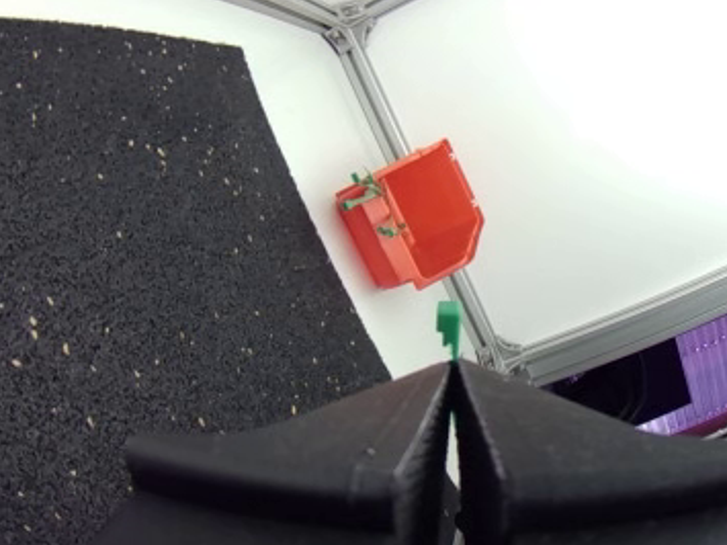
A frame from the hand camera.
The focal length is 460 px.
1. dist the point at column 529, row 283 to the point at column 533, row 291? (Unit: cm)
Estimated: 1.8 cm.
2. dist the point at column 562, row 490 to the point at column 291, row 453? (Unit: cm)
Estimated: 2.8 cm.
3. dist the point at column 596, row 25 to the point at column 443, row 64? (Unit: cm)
Estimated: 27.9 cm.
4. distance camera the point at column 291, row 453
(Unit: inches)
Depth: 1.9 in.
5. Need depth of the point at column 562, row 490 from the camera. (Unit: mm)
Maybe 35 mm.
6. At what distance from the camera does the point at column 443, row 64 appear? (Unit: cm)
Estimated at 74.3 cm.
